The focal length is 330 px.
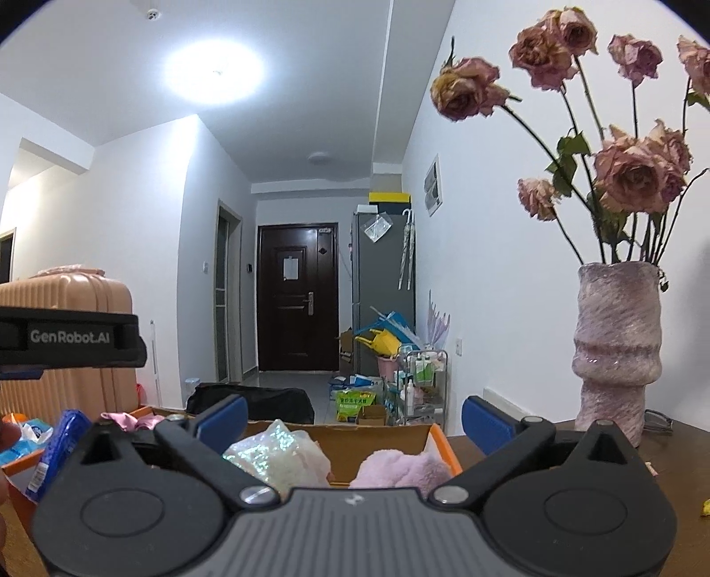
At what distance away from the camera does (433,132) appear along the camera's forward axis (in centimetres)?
191.6

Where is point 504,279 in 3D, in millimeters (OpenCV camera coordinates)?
(538, -146, 1109)

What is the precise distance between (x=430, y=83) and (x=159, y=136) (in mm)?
2351

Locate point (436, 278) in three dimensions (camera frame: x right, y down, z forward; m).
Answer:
(0.527, -0.275, 2.103)

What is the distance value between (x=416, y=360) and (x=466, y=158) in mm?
1083

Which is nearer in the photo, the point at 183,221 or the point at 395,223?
the point at 183,221

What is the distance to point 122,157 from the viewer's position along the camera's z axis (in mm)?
2273

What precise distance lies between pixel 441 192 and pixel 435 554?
2054 millimetres

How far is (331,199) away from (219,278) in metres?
1.927

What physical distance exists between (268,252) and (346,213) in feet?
3.960

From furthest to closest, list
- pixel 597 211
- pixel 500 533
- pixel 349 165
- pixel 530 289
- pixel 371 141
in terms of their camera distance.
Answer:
pixel 349 165 > pixel 371 141 > pixel 530 289 > pixel 597 211 > pixel 500 533

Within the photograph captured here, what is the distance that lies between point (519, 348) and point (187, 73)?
2.713m

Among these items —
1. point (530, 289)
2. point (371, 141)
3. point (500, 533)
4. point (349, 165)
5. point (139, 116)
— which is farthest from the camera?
point (349, 165)

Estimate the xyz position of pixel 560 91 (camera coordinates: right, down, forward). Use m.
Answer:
(0.217, -0.243, 0.235)

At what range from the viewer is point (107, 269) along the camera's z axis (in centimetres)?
228.8

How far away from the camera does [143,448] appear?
0.071 m

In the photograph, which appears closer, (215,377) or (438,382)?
(438,382)

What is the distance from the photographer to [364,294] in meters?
2.816

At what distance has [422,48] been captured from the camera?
1.496 meters

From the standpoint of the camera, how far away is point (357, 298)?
2.823 metres

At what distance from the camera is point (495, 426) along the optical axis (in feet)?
0.337

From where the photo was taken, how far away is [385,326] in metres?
2.484

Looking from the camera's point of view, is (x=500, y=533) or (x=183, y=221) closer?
(x=500, y=533)
